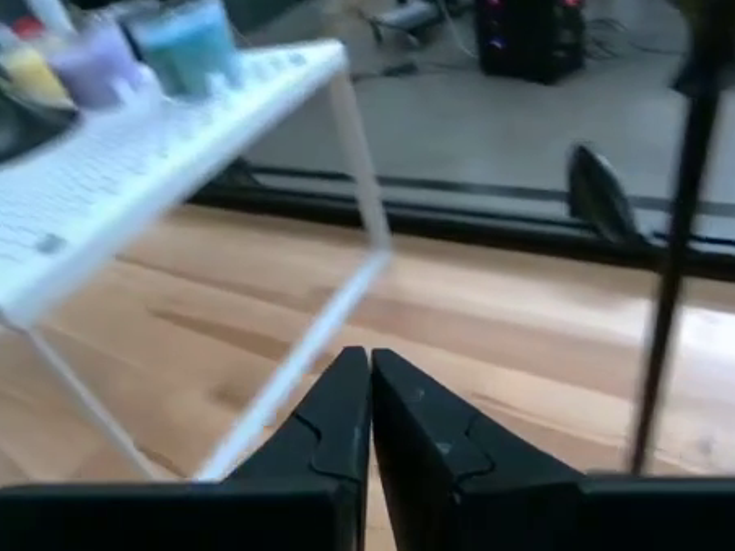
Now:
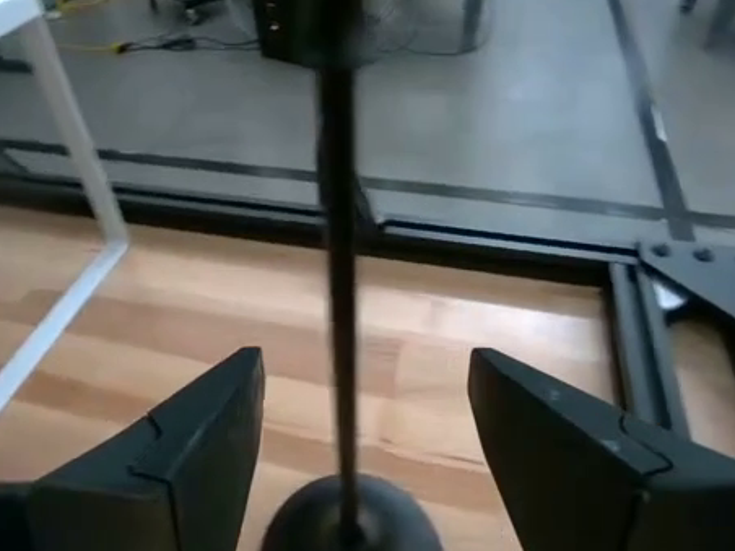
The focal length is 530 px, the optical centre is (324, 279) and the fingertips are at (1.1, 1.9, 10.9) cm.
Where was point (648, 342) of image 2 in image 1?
out of view
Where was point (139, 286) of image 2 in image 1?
[402, 288]
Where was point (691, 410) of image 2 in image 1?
out of view
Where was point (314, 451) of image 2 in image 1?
[590, 450]
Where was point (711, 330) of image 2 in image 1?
out of view
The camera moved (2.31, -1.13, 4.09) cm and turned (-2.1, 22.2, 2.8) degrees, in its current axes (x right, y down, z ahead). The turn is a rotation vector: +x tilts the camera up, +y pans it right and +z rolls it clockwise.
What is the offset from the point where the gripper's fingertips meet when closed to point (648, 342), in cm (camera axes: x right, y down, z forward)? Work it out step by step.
Same point in image 1: out of view, so can't triangulate
Depth by eye ≈ 24.0 cm
Right of the camera = (x - centre x) · depth / focal length = (648 - 324) · 24.0 / 530 = 14.7 cm
Down from the camera = (y - centre y) · depth / focal length = (342 - 279) · 24.0 / 530 = 2.9 cm
Offset = (right, down, depth) - fingertips = (14.7, 2.9, 24.0) - (1.1, 1.9, 10.9) = (13.6, 1.0, 13.1) cm
Would closing now pinch that exact spot? no
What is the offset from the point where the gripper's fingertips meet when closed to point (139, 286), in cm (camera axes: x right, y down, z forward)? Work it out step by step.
Same point in image 1: (402, 288)
Lens distortion: small
Corrected for the turn = (402, 288) rotated by (2.1, -22.2, -2.8) degrees = (193, 270)
Shift in x = 193 - 139 = 54 px
Pixels from centre = 193 - 324 = -131 px
Depth = (focal length · move right - pixels from centre · move ahead) / shift = (530 · 2.31 - (-131) · 4.09) / 54 = (1224.3 - (-535.79)) / 54 = 1760.09 / 54 = 32.6 cm
Right of the camera = (x - centre x) · depth / focal length = (139 - 324) · 32.6 / 530 = -11.4 cm
Down from the camera = (y - centre y) · depth / focal length = (286 - 279) · 32.6 / 530 = 0.4 cm
Offset = (right, down, depth) - fingertips = (-11.4, 0.4, 32.6) - (1.1, 1.9, 10.9) = (-12.5, -1.5, 21.7) cm
Would closing now pinch that exact spot? no
